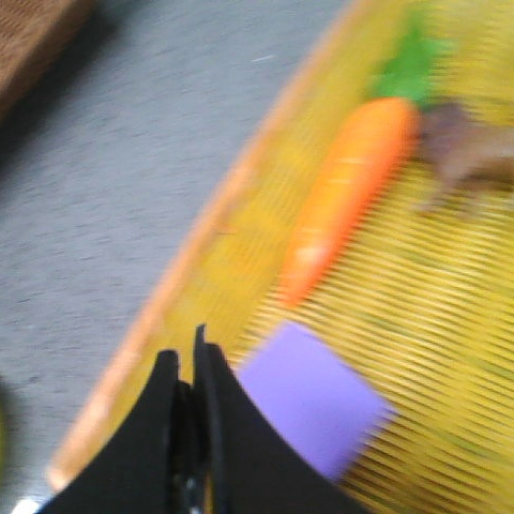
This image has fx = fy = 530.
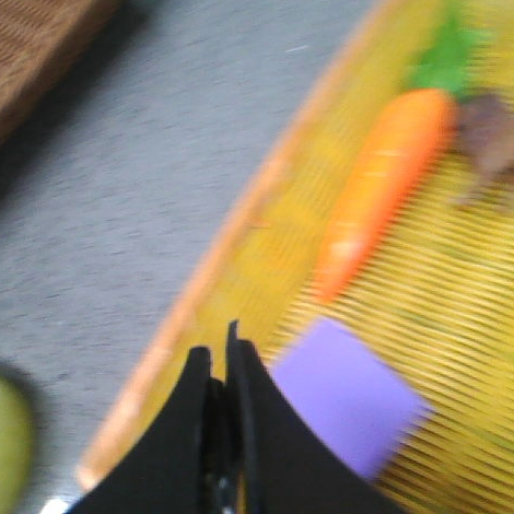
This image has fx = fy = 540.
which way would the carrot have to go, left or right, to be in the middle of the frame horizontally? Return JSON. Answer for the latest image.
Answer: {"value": "left"}
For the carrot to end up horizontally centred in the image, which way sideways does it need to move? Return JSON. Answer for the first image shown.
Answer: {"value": "left"}
